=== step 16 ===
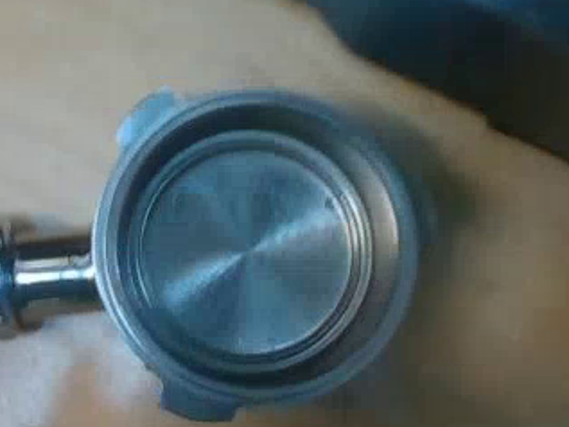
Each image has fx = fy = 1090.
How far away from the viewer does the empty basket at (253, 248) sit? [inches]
8.6 inches
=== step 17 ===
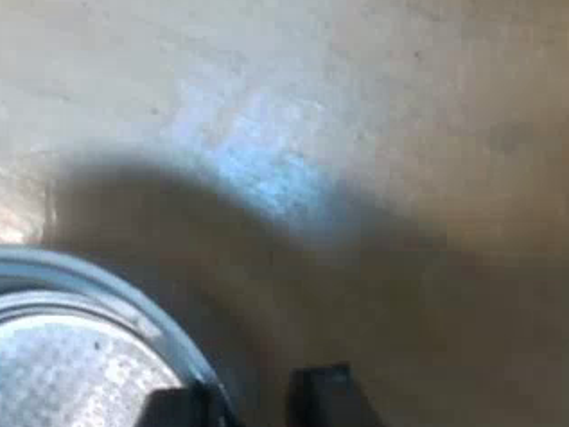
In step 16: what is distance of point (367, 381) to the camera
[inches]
9.4 inches
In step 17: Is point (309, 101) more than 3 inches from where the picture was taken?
yes
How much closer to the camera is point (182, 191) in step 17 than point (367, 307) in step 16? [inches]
1.9 inches
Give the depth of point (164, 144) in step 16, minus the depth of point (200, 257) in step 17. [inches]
1.8 inches
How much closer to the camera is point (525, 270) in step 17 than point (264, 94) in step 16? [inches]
2.2 inches
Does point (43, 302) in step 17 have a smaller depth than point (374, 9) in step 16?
yes
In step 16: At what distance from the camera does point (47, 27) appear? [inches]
9.6 inches
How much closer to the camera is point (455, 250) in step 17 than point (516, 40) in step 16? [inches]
1.9 inches
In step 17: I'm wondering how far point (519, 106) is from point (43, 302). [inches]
2.7 inches
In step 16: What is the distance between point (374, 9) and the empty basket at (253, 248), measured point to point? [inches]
2.1 inches
